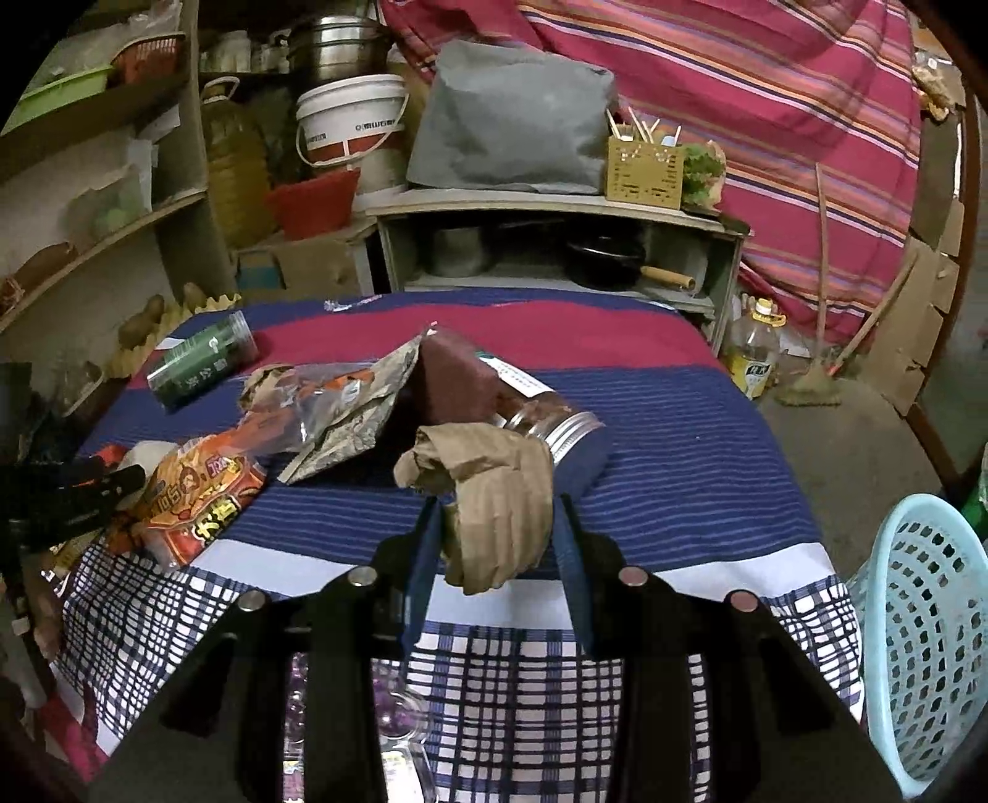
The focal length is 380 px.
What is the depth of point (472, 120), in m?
0.628
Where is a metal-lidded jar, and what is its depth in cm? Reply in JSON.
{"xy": [494, 395], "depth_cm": 18.2}
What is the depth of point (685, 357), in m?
0.301
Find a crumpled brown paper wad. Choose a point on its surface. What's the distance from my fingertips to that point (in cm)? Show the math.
Where the fingertips would meet: pixel (499, 511), depth: about 12.9 cm
Crumpled brown paper wad: pixel (494, 525), depth: about 10.9 cm
Ahead = object depth - fingertip depth = 10.9 - 12.9 = -2.0 cm
Right of the fingertips: about -0.1 cm
Down from the fingertips: about -0.1 cm
Distance = sqrt(ahead^2 + right^2 + down^2) = sqrt((-2.0)^2 + (-0.1)^2 + (-0.1)^2) = 2.0 cm
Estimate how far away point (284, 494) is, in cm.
21.9
